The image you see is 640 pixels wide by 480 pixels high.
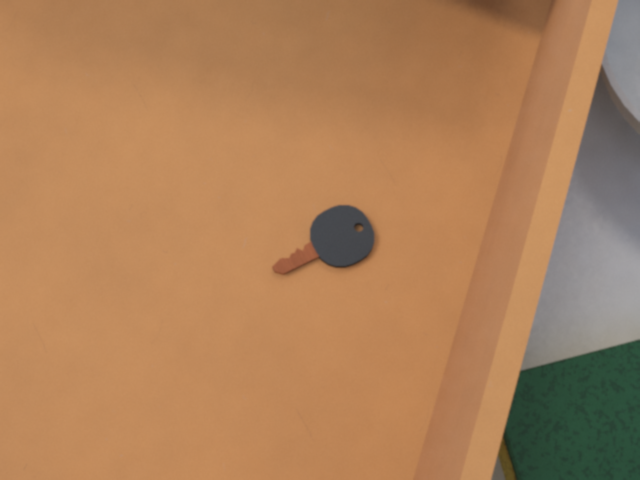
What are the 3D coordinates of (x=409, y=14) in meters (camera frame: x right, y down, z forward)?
(0.042, -0.106, 0.472)

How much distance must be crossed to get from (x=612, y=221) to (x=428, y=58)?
11.2 cm

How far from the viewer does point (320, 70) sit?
0.463 metres

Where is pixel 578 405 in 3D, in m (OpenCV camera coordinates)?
(0.101, 0.064, 0.391)

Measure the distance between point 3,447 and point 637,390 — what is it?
0.255 metres

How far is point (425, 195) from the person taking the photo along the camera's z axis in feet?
1.458

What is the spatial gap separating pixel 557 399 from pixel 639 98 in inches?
5.97

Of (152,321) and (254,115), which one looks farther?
(254,115)

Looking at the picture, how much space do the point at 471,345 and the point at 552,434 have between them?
0.272 feet

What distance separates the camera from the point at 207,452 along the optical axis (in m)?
0.410

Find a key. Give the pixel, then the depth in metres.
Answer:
[333,240], 0.434 metres

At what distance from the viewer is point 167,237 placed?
0.438 metres

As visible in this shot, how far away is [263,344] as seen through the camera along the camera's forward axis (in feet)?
1.389

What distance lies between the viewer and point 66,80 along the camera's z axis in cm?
46.1

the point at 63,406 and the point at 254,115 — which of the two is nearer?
the point at 63,406

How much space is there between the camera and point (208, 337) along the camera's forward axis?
0.424 meters

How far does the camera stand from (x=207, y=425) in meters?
0.413

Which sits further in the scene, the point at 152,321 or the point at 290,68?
the point at 290,68
